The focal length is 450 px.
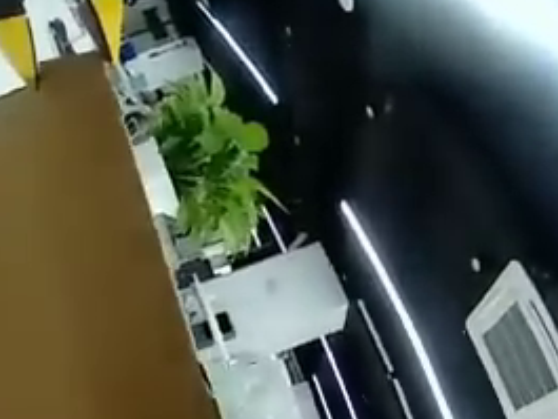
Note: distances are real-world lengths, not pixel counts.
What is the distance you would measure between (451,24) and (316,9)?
1631mm

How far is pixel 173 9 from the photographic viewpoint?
18.181 feet

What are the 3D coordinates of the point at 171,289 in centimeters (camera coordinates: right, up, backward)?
(-3.5, -2.6, -13.9)

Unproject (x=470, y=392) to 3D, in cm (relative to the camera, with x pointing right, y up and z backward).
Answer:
(167.6, -137.6, -321.9)

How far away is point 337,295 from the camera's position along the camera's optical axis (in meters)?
5.21

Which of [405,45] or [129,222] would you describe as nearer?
[129,222]

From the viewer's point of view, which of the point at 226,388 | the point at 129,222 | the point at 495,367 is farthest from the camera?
the point at 495,367

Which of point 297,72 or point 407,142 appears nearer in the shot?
point 407,142

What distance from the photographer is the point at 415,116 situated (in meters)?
3.07

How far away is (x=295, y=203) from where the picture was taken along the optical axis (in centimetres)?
543.7

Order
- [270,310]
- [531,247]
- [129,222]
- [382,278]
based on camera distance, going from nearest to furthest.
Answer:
1. [129,222]
2. [531,247]
3. [382,278]
4. [270,310]

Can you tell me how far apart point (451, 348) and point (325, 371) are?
232.2cm

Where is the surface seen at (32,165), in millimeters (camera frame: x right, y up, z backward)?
(-116, 26, -190)

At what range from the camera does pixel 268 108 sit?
5384 millimetres

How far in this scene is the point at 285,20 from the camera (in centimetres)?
428.1

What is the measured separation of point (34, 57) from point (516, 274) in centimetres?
257.5

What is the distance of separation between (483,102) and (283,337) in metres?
3.53

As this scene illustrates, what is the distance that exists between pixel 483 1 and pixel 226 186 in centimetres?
206.6

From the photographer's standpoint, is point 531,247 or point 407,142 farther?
point 407,142

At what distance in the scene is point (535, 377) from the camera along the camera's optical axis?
2197 millimetres

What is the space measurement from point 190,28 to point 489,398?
17.739ft

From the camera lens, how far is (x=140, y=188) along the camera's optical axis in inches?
6.64

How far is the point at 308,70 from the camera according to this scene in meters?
4.32
